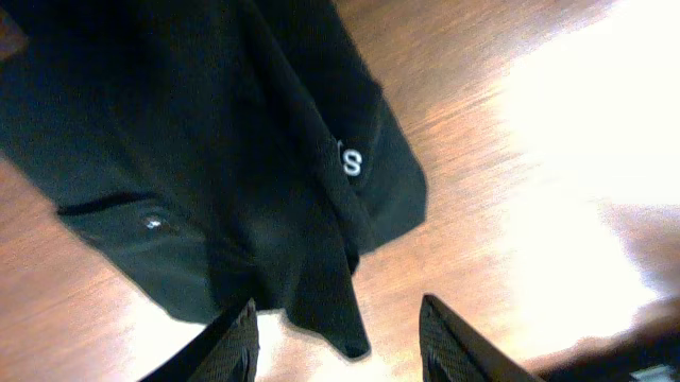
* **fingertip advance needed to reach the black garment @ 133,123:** 6.9 cm
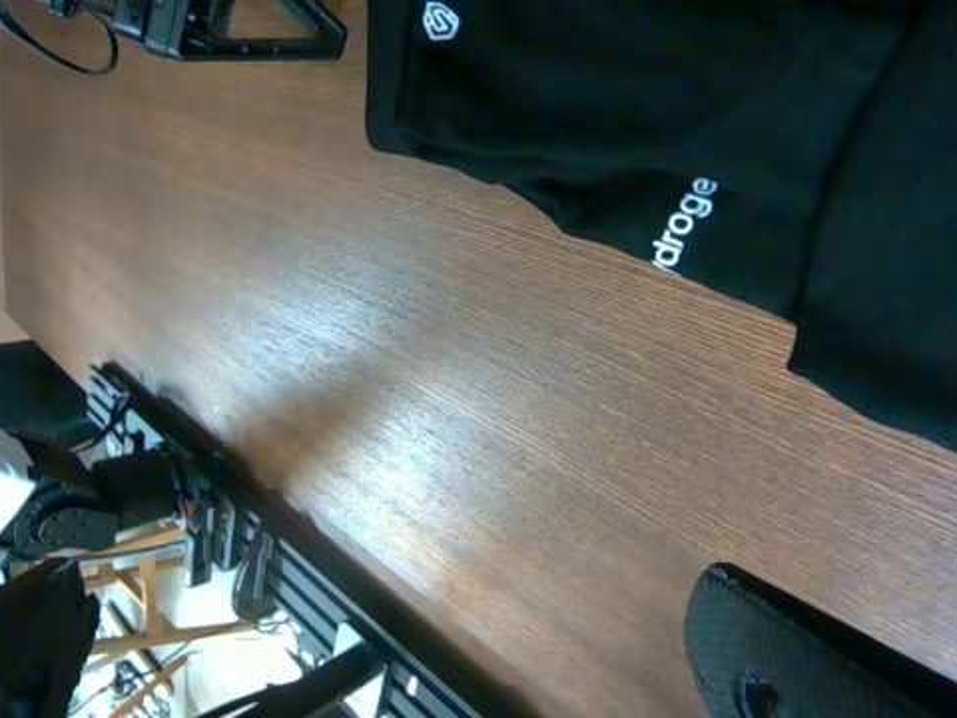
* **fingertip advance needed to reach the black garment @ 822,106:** 15.3 cm
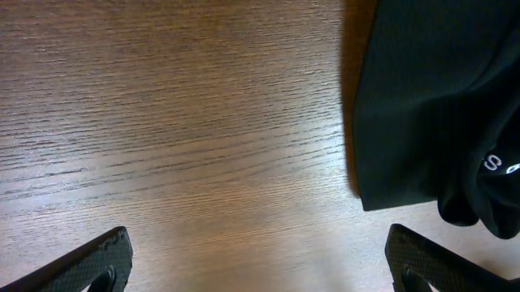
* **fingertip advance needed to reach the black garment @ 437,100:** 7.5 cm
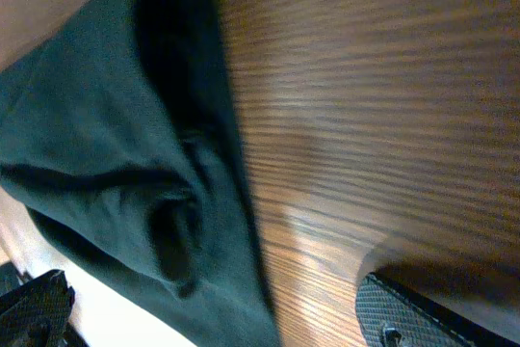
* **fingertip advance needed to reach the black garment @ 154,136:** 5.4 cm
